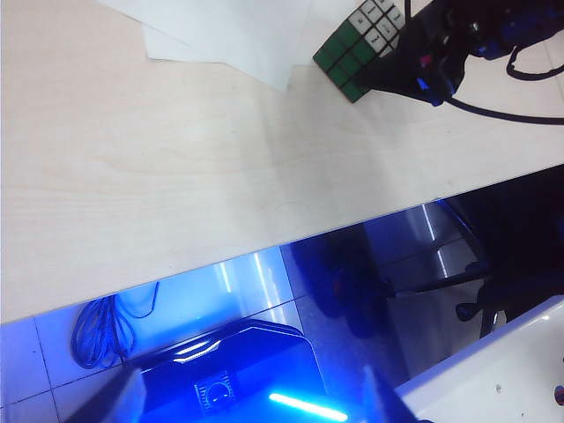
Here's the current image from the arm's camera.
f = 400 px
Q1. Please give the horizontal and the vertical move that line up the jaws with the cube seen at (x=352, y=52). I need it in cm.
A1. Right by 6.0 cm / up by 3.3 cm.

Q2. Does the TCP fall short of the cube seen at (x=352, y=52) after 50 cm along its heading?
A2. No.

